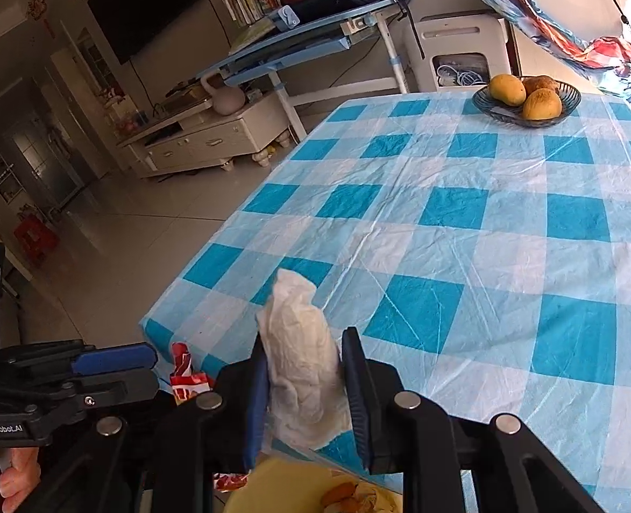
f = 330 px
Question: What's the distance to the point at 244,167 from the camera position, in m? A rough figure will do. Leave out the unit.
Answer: 1.75

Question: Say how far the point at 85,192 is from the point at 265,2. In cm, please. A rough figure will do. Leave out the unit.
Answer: 403

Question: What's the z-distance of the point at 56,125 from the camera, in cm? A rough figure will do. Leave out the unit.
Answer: 345

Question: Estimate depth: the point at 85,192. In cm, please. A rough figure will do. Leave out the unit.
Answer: 380

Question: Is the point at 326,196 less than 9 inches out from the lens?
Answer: no

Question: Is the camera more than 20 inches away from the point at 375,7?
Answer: yes

